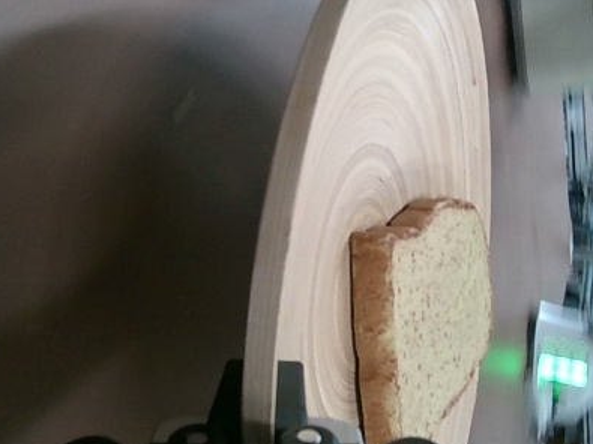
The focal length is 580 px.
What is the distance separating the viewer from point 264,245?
133mm

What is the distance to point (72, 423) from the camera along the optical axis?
208 mm

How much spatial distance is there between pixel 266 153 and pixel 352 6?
0.496ft

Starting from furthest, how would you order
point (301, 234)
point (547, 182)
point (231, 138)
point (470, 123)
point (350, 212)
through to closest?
point (547, 182) → point (470, 123) → point (231, 138) → point (350, 212) → point (301, 234)

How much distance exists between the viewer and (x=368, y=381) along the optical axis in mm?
239

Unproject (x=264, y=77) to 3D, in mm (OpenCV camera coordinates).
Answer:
(-17, -77, 308)

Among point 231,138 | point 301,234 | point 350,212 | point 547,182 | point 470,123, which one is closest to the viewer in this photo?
point 301,234

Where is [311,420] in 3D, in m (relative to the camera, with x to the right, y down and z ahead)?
(0.003, 0.045, 0.134)

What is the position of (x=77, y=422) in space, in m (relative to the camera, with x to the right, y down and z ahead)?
(-0.078, 0.071, 0.210)

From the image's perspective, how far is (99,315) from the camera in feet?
0.713

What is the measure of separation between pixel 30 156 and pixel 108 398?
95 millimetres

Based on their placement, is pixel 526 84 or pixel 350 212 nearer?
pixel 350 212

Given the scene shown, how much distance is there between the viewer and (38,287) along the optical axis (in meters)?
0.195

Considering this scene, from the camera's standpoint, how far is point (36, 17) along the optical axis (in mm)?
191

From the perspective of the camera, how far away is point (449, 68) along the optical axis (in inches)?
11.06

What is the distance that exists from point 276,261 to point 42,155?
10.8 cm

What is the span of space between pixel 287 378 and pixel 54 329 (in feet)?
0.316

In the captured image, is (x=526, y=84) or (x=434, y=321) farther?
(x=526, y=84)

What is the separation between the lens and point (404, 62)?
0.245 meters

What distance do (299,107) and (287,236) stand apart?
3.3 centimetres

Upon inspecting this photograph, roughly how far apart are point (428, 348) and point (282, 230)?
159mm

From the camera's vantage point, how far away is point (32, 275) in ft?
0.633

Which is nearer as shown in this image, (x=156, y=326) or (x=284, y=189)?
(x=284, y=189)
